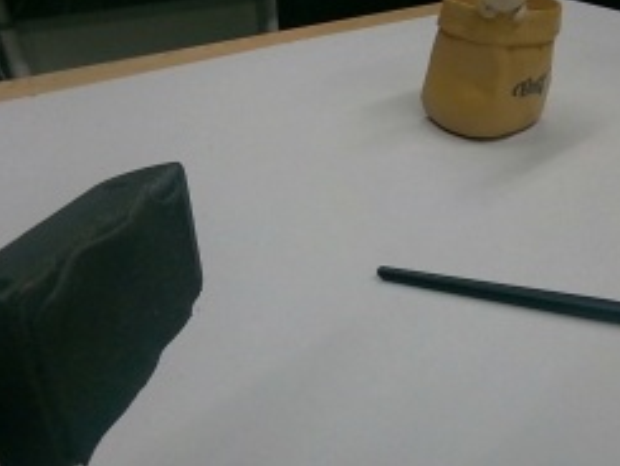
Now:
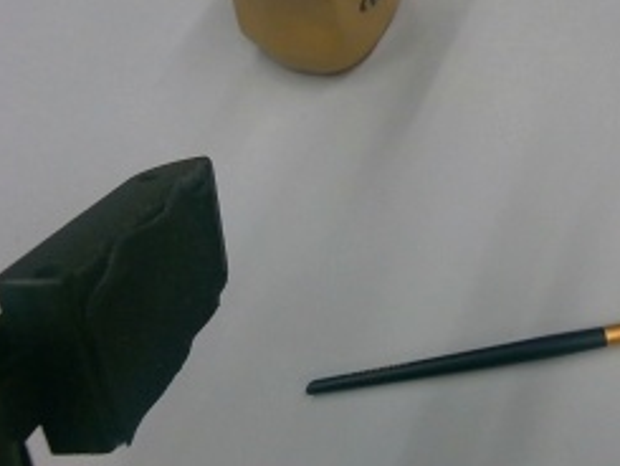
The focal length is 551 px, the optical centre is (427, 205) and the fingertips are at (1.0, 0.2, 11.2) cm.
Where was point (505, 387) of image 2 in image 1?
[550, 333]
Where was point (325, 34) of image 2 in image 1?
[482, 96]
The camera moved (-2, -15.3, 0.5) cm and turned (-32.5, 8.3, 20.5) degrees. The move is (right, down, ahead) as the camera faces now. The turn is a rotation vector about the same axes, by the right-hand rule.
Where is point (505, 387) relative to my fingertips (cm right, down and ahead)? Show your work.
Match in image 1: (550, 333)
Lens distortion: small
Corrected for the turn = (550, 333) rotated by (32.5, -8.3, -20.5) degrees = (452, -22)
Disparity in y = -22 - 387 = -409 px
Pixels from centre = -22 - 205 = -227 px
Depth = (focal length * move down - pixels from centre * move ahead) / disparity = (551 * (-15.3) - (-227) * 0.5) / (-409) = (-8430.3 - (-113.5)) / (-409) = -8316.8 / (-409) = 20.3 cm
Right of the camera = (x - centre x) * depth / focal length = (505 - 427) * 20.3 / 551 = 2.9 cm
Down from the camera = (y - centre y) * depth / focal length = (387 - 205) * 20.3 / 551 = 6.7 cm
Offset = (right, down, depth) - fingertips = (2.9, 6.7, 20.3) - (1.0, 0.2, 11.2) = (1.9, 6.5, 9.1) cm
Between the fingers? no
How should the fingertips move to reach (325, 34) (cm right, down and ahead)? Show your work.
Match in image 1: (482, 96)
Lens distortion: small
Corrected for the turn = (482, 96) rotated by (32.5, -8.3, -20.5) degrees = (279, -316)
Disparity in y = -316 - 34 = -350 px
Pixels from centre = -316 - 205 = -521 px
Depth = (focal length * move down - pixels from centre * move ahead) / disparity = (551 * (-15.3) - (-521) * 0.5) / (-350) = (-8430.3 - (-260.5)) / (-350) = -8169.8 / (-350) = 23.3 cm
Right of the camera = (x - centre x) * depth / focal length = (325 - 427) * 23.3 / 551 = -4.3 cm
Down from the camera = (y - centre y) * depth / focal length = (34 - 205) * 23.3 / 551 = -7.2 cm
Offset = (right, down, depth) - fingertips = (-4.3, -7.2, 23.3) - (1.0, 0.2, 11.2) = (-5.3, -7.4, 12.1) cm
Between the fingers? no
